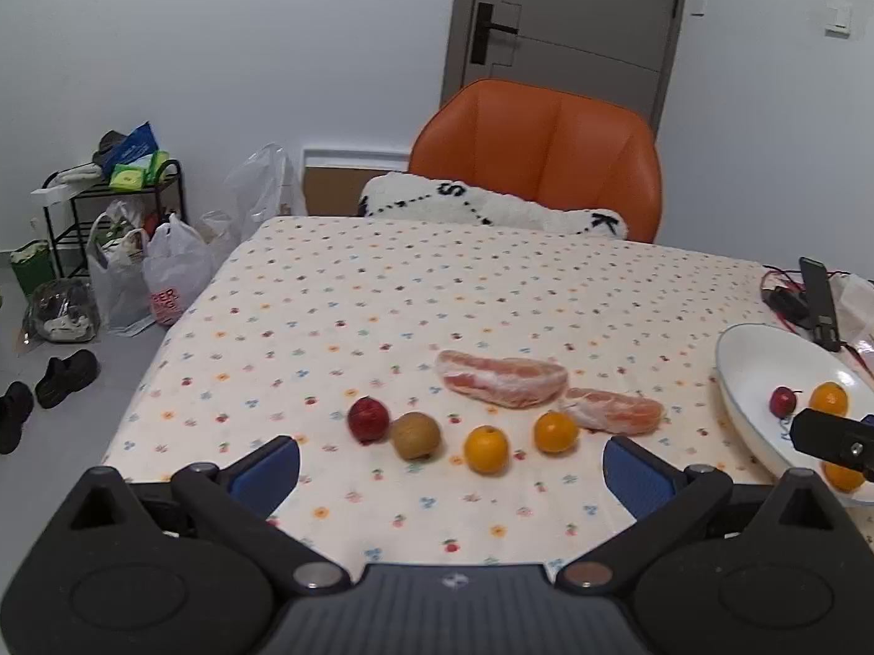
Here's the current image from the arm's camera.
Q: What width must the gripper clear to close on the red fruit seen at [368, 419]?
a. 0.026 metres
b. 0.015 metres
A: a.
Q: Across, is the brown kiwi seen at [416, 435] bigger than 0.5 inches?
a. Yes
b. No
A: a.
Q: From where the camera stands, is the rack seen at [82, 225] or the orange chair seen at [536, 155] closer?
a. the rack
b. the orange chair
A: b.
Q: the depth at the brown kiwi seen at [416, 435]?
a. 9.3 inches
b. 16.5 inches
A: a.
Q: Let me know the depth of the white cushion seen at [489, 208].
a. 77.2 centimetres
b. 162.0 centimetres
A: a.
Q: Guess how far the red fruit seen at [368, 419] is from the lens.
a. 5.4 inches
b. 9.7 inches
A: b.
